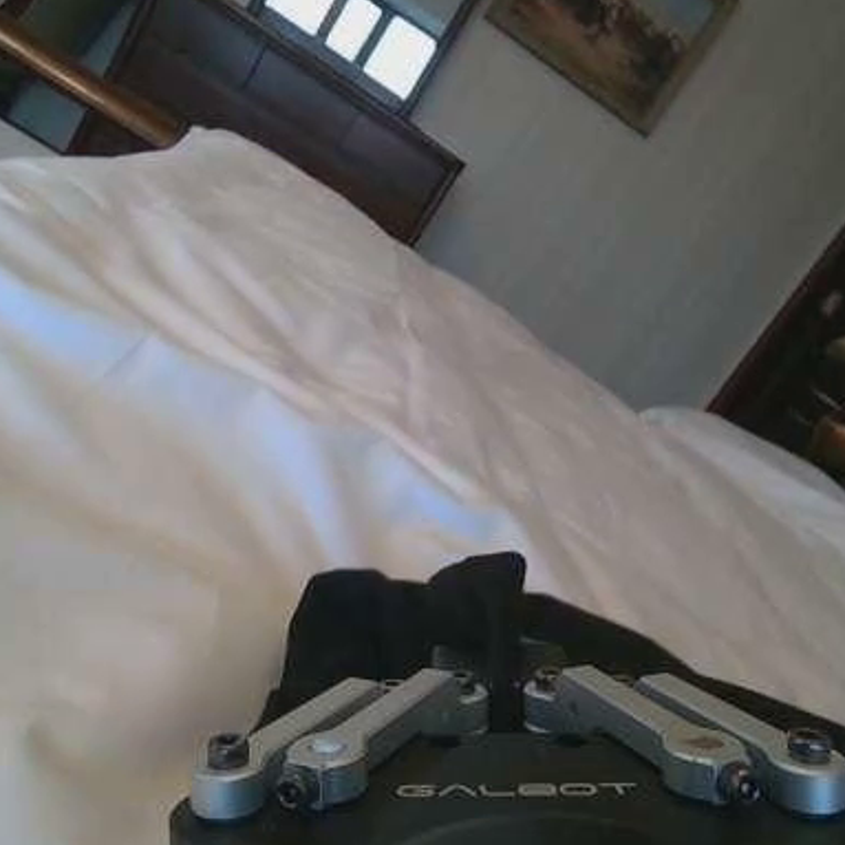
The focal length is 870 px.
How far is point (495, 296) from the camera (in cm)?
368.1
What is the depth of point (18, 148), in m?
1.319
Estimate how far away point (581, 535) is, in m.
0.525
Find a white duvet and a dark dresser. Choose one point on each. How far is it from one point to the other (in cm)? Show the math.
White duvet: pixel (69, 409), depth: about 28.6 cm
Dark dresser: pixel (197, 51), depth: about 281.9 cm
Gap across the image: about 147.8 cm
Depth gap = 281.9 - 28.6 = 253.3 cm
Total distance = sqrt(gap across the image^2 + depth gap^2) = sqrt(147.8^2 + 253.3^2) = 293.3 cm
